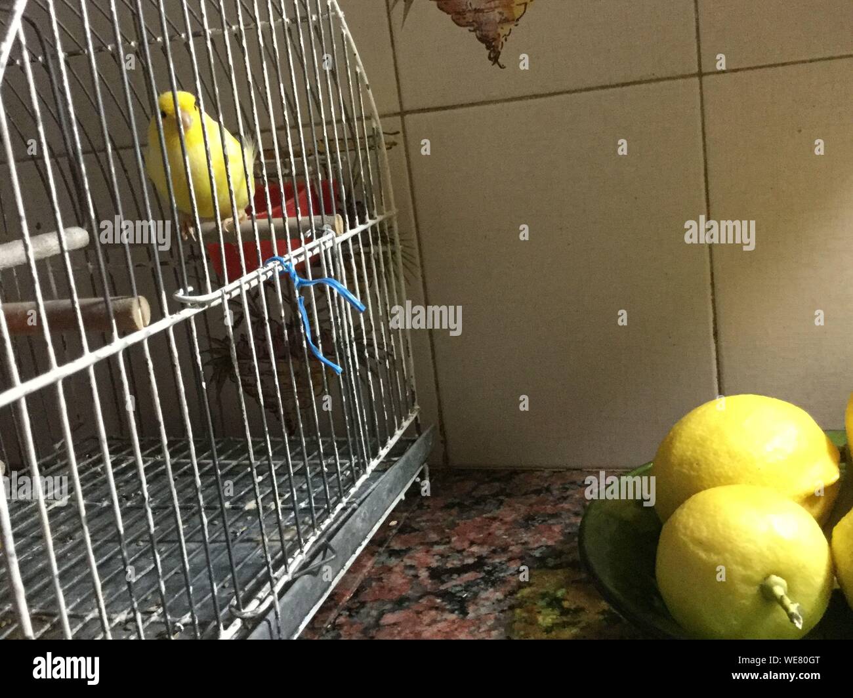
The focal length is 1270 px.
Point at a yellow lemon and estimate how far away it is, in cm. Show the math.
Position in the image: (747, 453)
Endpoints: (657, 453), (838, 454)
Apparent span = sqrt((838 - 657)**2 + (454 - 453)**2) = 181 px
Physical span ~ 9.9 cm
Depth = focal length * physical span / apparent span = 1270 * 9.9 / 181 = 69.5 cm
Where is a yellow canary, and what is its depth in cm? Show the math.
Position in the image: (198, 161)
Endpoints: (157, 99), (239, 220)
Apparent span = sqrt((239 - 157)**2 + (220 - 99)**2) = 146 px
Physical span ~ 9.1 cm
Depth = focal length * physical span / apparent span = 1270 * 9.1 / 146 = 79.2 cm
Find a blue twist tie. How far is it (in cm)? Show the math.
Position in the image: (302, 303)
Endpoints: (281, 257), (343, 371)
Apparent span = sqrt((343 - 281)**2 + (371 - 257)**2) = 130 px
Physical span ~ 7.6 cm
Depth = focal length * physical span / apparent span = 1270 * 7.6 / 130 = 74.2 cm
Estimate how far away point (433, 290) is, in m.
0.929
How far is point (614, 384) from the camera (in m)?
0.901
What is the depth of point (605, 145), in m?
0.859
